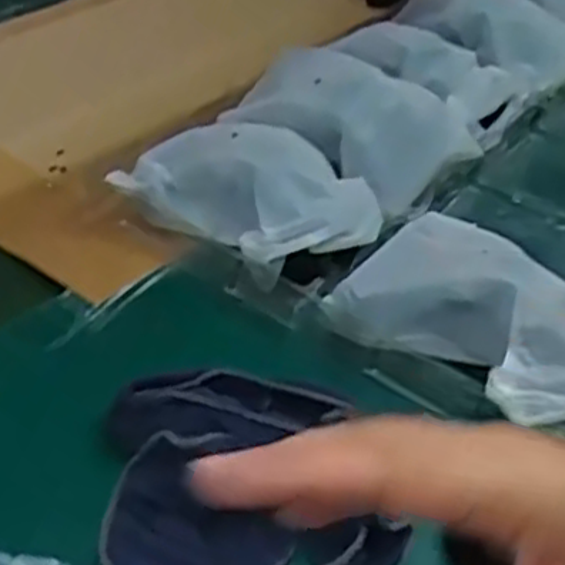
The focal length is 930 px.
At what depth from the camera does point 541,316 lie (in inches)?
19.51

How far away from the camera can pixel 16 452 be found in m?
0.482

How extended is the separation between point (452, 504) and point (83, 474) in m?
0.288

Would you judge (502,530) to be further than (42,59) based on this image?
No

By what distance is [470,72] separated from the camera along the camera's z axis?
27.61 inches

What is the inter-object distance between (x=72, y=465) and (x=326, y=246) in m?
0.189

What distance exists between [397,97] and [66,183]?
0.235 meters

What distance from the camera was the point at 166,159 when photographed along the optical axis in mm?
602

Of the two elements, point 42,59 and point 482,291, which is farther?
point 42,59

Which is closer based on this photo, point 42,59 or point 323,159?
point 323,159

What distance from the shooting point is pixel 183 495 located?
42.5 cm

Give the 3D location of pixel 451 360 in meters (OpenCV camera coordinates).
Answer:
(0.094, 0.044, 0.524)

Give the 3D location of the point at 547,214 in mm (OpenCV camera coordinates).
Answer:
(179, -46, 644)

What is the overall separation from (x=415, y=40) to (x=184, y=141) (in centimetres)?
19.9

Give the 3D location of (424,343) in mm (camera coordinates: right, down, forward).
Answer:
(79, 34, 520)

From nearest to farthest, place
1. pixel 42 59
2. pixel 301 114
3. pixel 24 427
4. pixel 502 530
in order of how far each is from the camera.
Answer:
pixel 502 530 < pixel 24 427 < pixel 301 114 < pixel 42 59

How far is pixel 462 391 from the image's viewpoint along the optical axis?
50.0cm

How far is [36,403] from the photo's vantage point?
1.594 feet

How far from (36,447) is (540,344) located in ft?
0.883

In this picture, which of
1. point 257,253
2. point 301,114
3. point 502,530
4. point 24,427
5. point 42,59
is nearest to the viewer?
point 502,530

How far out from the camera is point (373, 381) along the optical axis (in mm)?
511

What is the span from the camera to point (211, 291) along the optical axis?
0.554 metres

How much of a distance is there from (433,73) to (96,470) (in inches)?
15.46
